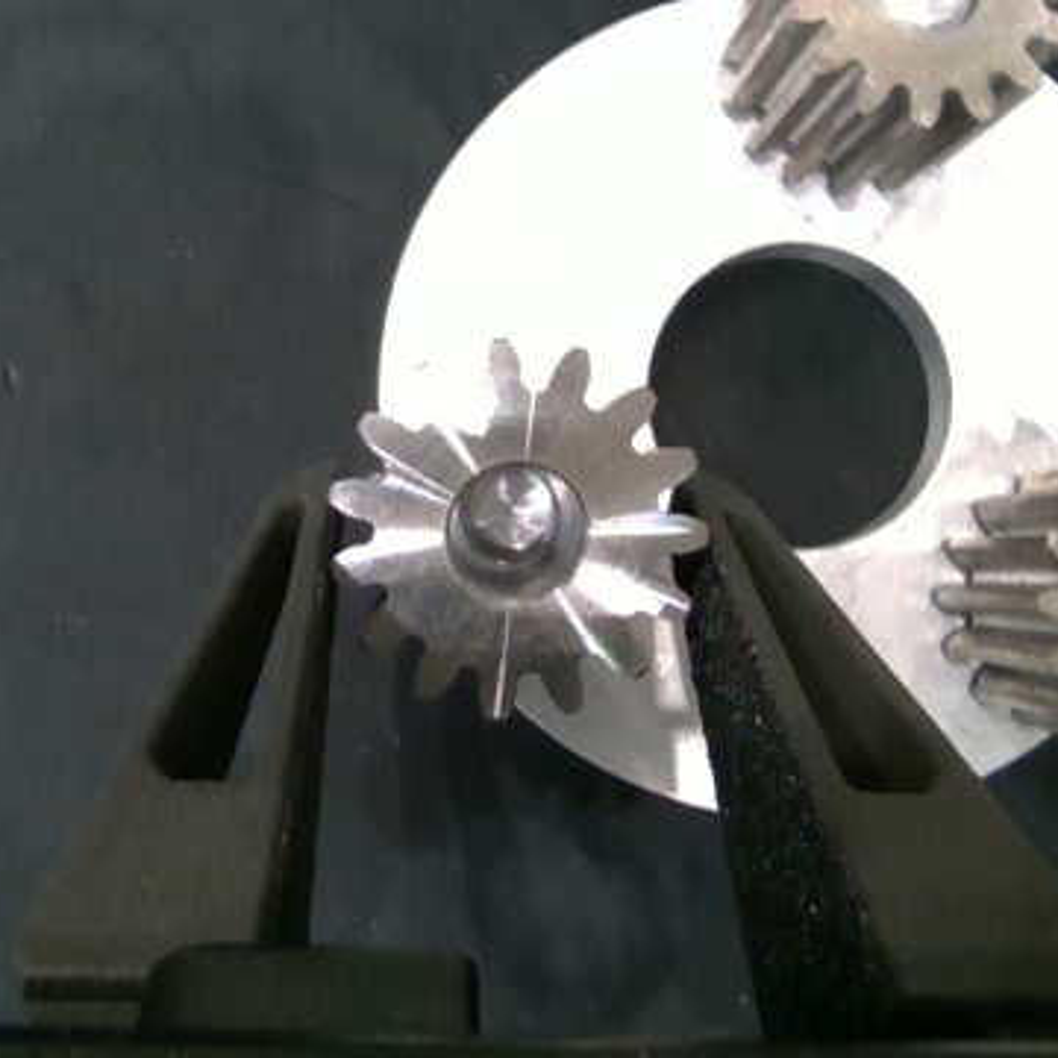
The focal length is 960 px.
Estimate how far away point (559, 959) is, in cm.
16.1
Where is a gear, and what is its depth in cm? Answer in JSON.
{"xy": [524, 545], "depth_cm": 10.6}
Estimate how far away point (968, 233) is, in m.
0.160
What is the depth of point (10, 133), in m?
0.165
